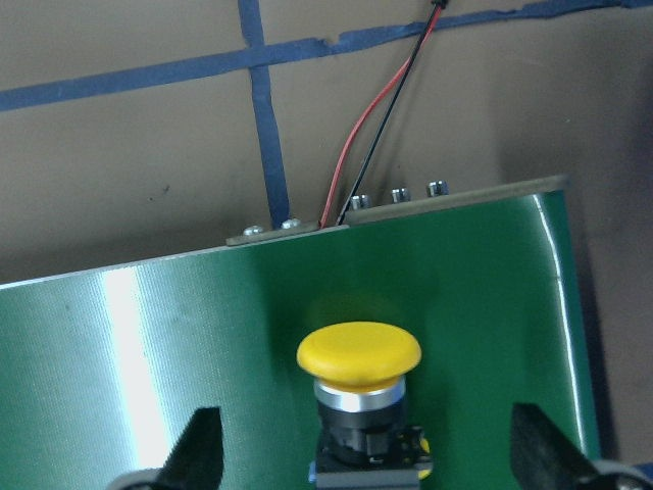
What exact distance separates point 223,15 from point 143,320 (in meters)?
0.154

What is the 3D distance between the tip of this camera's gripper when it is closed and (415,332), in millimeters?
35

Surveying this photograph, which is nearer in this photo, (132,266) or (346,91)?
(132,266)

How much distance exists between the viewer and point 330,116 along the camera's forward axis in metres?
0.236

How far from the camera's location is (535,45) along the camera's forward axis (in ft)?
0.761

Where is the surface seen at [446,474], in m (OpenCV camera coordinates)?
(0.026, 0.051, 0.105)

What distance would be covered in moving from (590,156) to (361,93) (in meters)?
0.118

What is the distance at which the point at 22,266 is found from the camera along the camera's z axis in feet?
0.797

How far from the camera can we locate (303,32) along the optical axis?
9.19 inches

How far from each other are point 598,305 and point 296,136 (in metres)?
0.175

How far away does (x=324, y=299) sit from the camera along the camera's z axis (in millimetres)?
172

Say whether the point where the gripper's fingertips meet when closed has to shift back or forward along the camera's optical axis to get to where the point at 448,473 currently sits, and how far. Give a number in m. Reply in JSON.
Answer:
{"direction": "back", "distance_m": 0.055}

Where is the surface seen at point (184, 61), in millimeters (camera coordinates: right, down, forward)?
(-72, -91, 236)

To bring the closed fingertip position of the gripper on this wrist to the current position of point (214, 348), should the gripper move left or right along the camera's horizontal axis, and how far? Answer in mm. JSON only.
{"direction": "left", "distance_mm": 53}

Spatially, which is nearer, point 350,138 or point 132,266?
point 132,266

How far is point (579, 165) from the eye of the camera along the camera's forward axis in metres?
0.235

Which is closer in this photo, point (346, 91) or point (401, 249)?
point (401, 249)

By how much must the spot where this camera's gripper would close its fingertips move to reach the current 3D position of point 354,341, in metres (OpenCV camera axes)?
(-0.003, -0.024, 0.003)

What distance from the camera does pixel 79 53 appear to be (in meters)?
0.236

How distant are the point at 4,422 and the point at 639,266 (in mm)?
291

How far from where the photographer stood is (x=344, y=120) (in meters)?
0.236

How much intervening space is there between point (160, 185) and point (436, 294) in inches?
5.87

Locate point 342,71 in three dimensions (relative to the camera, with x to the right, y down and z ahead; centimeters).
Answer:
(0.7, -8.6, 23.5)

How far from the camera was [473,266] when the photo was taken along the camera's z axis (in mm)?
170

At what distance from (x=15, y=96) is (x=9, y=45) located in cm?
2.5
